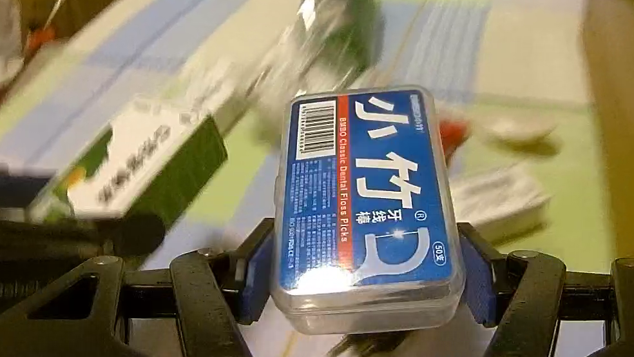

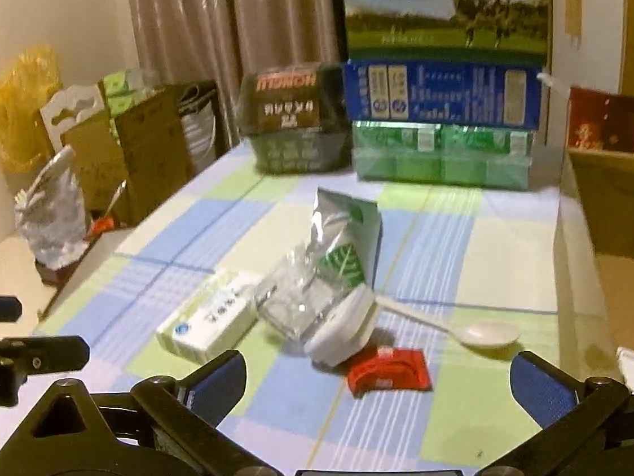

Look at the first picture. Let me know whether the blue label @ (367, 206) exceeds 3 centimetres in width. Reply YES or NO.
YES
